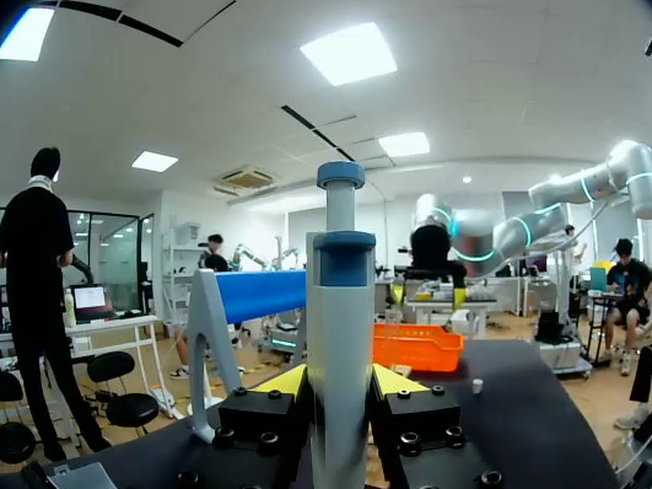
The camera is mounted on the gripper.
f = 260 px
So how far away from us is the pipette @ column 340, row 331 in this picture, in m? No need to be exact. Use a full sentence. The pipette @ column 340, row 331 lies at roughly 0.1 metres from the camera.
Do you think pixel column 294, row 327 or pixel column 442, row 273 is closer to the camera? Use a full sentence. The nearer to the camera, of pixel column 294, row 327 and pixel column 442, row 273, is pixel column 442, row 273.
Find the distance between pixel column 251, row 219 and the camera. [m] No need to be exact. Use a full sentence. Pixel column 251, row 219 appears at a camera distance of 6.0 metres.
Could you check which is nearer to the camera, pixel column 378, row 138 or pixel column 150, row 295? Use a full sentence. Measured from the camera, the closer of pixel column 378, row 138 and pixel column 150, row 295 is pixel column 378, row 138.
